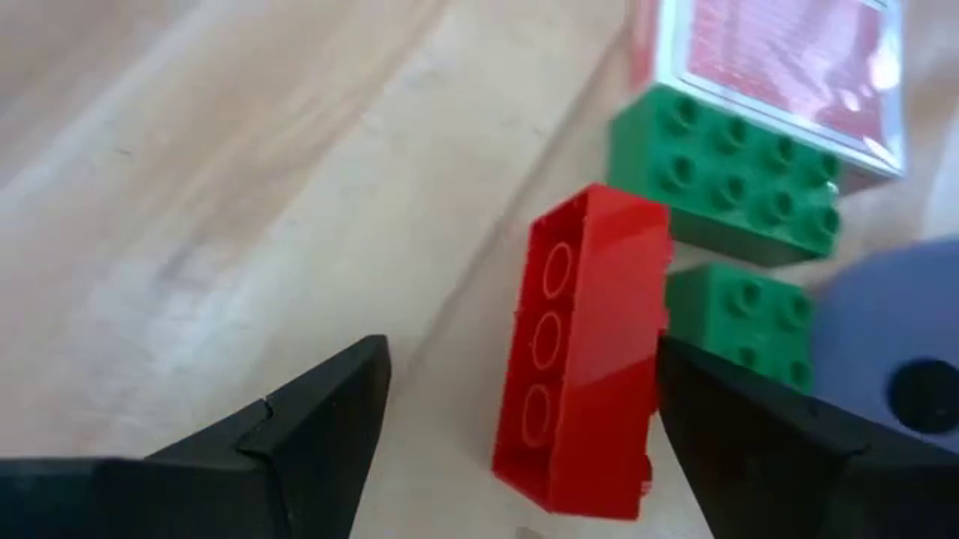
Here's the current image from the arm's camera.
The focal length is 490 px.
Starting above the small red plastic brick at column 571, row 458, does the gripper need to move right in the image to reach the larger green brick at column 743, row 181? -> yes
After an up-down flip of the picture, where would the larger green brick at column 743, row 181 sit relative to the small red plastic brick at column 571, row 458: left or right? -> right
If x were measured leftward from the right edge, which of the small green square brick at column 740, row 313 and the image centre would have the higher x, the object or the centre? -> the centre
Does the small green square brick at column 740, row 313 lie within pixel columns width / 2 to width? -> yes
